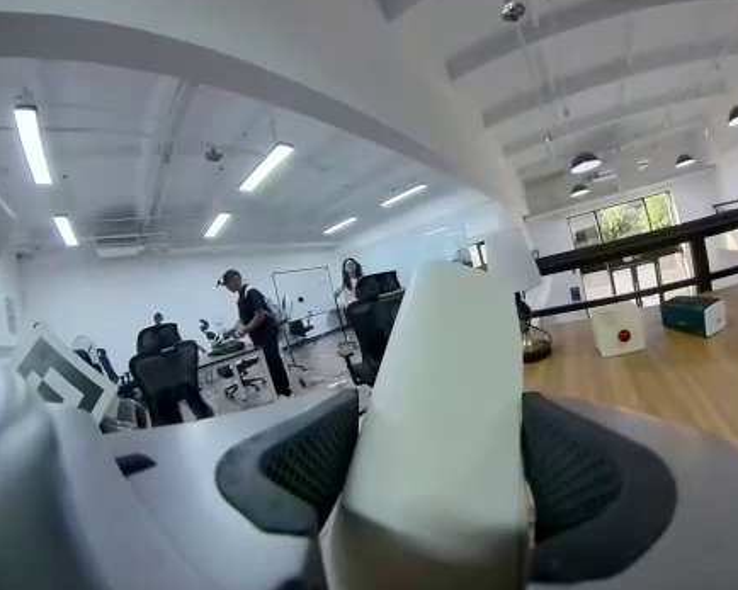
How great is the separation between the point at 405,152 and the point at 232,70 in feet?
4.98

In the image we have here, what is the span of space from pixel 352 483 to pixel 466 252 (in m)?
6.01

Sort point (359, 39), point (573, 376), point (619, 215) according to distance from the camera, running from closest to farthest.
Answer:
point (573, 376) → point (359, 39) → point (619, 215)

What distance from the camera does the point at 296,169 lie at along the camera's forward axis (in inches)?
187.13

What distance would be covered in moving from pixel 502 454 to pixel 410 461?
0.101 ft

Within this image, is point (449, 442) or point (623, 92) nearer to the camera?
point (449, 442)

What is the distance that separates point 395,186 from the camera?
219.85 inches

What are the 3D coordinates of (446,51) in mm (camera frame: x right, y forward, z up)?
(805, 2369, 3113)

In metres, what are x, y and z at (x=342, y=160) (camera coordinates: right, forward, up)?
(-0.603, 4.730, 2.595)

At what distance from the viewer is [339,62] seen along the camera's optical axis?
1368 millimetres

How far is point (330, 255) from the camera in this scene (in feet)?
23.65

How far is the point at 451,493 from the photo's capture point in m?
0.07

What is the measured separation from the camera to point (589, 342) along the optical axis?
56.3 cm

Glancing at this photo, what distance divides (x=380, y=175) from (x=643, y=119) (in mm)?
6074

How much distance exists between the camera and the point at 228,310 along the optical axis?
595.0 cm

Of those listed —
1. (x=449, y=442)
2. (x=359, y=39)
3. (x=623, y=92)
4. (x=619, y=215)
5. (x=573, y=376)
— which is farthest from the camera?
(x=619, y=215)

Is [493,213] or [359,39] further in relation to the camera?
[493,213]

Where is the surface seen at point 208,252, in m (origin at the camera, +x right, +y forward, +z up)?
(-3.833, 5.859, 0.922)

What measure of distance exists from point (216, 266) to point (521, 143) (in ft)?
24.38

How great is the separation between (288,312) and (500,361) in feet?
12.87

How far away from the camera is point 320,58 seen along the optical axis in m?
1.25

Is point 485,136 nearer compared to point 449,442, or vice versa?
point 449,442

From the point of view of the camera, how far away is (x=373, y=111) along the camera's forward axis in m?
1.55
